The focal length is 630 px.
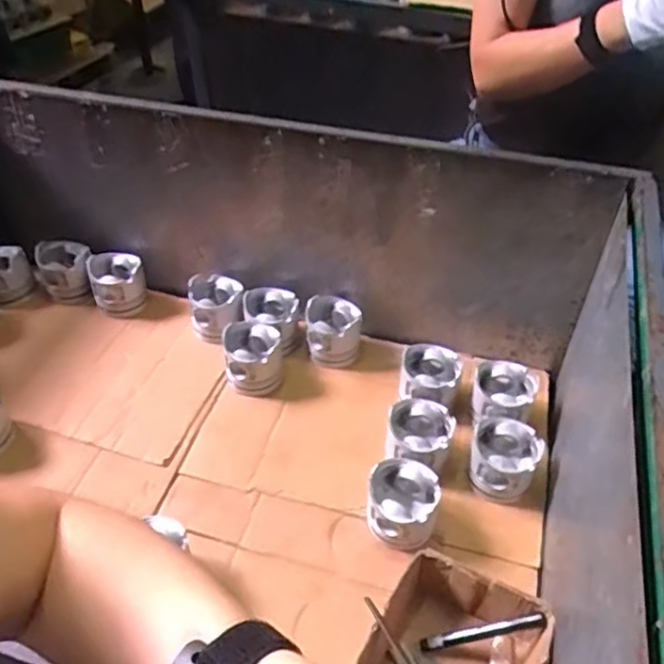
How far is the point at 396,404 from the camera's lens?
2.966ft

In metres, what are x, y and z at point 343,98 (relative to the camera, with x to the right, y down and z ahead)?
(0.027, -0.530, 1.421)

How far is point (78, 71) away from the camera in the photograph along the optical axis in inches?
92.01

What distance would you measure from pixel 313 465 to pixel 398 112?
866mm

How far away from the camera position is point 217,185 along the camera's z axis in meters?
1.046

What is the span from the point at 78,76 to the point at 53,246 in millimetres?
1523

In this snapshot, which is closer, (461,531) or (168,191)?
(461,531)

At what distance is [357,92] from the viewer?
4.623 feet

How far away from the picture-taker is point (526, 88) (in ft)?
2.772

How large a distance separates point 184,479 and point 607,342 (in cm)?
59.9

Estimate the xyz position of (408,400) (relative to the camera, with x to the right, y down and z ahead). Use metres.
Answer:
(0.112, 0.099, 0.912)

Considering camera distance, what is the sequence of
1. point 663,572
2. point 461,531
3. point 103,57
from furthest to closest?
point 103,57
point 461,531
point 663,572

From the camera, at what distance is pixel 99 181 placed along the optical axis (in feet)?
3.553

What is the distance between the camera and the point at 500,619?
71.9 centimetres

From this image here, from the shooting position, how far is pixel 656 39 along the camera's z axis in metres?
0.681

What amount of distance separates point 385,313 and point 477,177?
0.309 meters

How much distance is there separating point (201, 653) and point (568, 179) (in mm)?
730

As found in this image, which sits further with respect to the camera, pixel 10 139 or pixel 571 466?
pixel 10 139

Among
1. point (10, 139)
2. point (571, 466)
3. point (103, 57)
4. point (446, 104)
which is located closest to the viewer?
point (571, 466)

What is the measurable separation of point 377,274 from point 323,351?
0.512 ft

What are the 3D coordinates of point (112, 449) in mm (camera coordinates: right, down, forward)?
(-330, 176, 942)

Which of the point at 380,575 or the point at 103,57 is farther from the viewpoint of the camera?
the point at 103,57

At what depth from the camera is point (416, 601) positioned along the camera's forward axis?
78.2 centimetres
